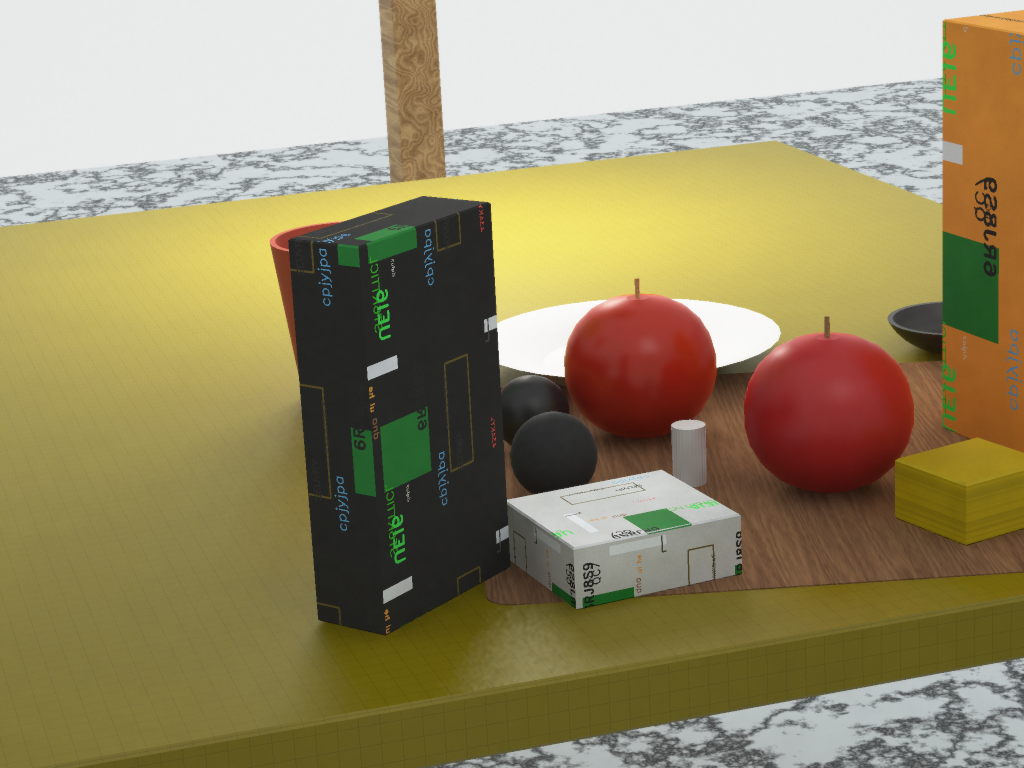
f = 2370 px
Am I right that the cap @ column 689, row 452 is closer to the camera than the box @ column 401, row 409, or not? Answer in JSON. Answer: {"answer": false}
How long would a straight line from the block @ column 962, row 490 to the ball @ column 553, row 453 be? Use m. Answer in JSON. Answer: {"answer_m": 0.197}
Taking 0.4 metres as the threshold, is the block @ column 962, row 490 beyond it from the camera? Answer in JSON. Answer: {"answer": true}
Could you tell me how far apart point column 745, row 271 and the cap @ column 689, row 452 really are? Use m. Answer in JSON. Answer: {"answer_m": 0.449}
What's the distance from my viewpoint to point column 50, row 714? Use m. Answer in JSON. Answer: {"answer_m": 0.942}
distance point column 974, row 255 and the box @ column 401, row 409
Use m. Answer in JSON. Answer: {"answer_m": 0.348}
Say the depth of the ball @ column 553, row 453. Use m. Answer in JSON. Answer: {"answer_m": 1.136}
